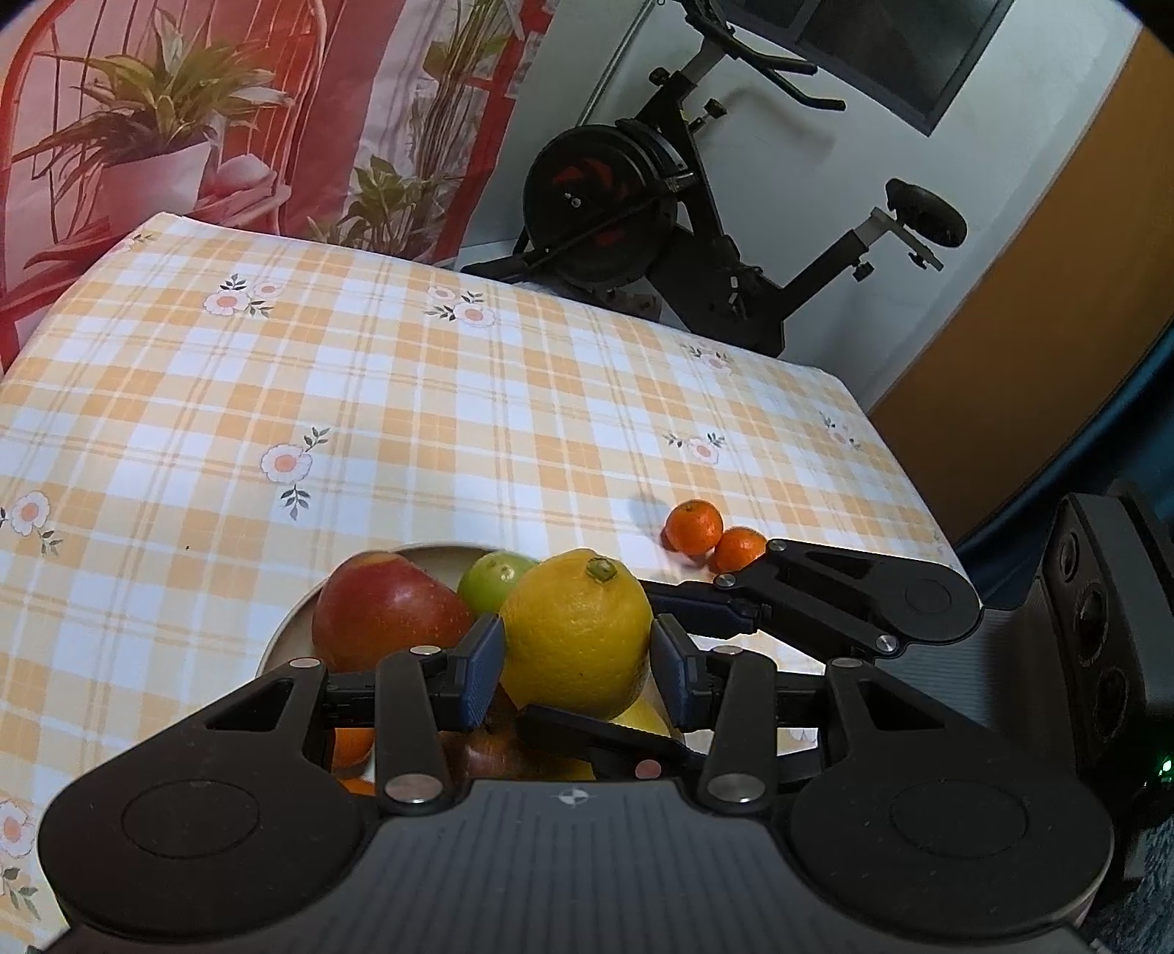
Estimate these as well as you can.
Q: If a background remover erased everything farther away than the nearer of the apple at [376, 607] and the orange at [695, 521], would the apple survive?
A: Yes
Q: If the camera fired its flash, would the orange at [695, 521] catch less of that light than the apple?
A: Yes
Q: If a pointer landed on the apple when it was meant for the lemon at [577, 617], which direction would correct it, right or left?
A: Right
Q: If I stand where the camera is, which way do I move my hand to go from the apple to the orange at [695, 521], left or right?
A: Right
